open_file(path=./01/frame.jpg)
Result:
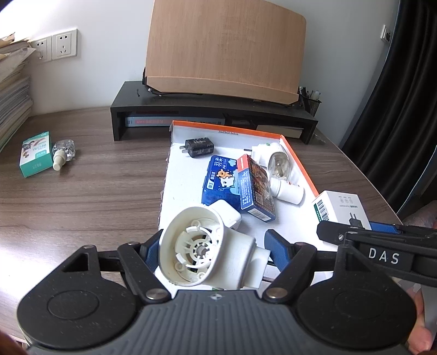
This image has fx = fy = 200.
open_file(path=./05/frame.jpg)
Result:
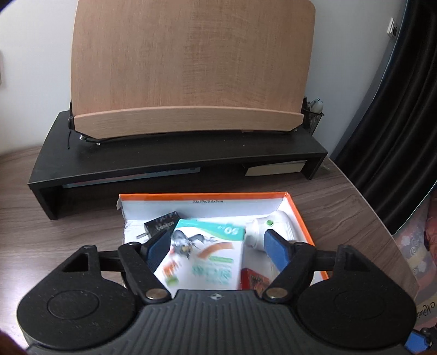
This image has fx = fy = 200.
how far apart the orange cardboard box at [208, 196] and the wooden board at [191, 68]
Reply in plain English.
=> That's roughly 17.6cm.
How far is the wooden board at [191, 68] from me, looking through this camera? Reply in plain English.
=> Close to 24.6cm.
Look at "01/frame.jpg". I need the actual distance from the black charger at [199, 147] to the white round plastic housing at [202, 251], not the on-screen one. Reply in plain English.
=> 27.2cm
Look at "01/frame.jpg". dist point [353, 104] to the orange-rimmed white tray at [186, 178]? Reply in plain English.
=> approx 86.0cm
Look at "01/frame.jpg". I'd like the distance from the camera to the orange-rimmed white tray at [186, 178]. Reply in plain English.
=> The camera is 33.1cm from the orange-rimmed white tray at [186, 178].
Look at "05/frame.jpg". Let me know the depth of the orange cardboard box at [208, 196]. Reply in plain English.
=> That's 25.4cm.
